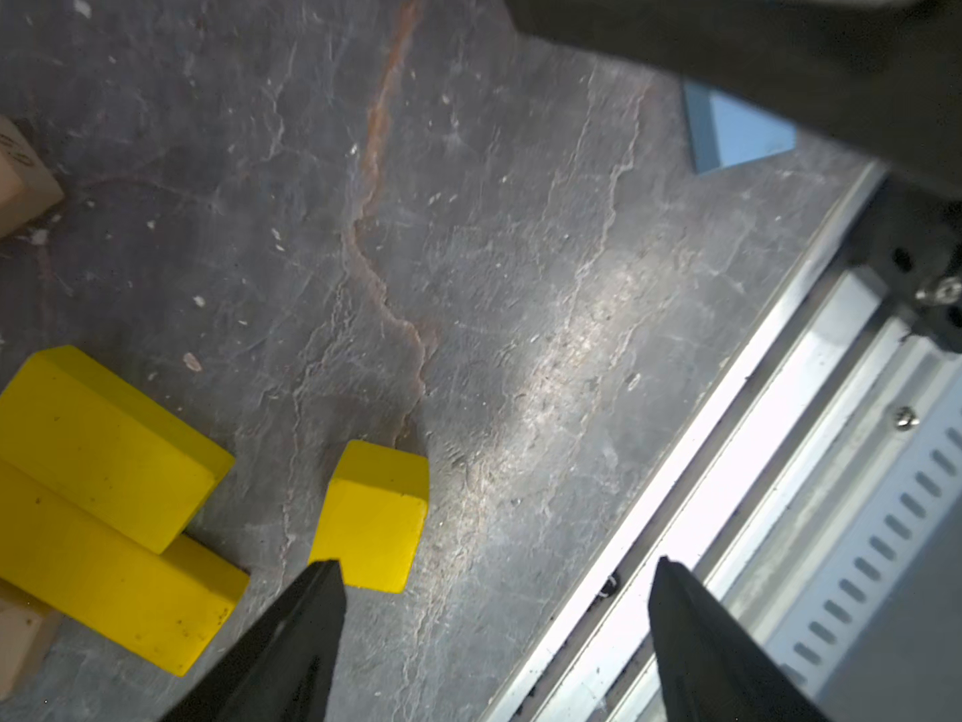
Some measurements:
the yellow block at [376, 496] camera range: 13.0 centimeters
width of the yellow block at [376, 496]: 2.9 centimeters
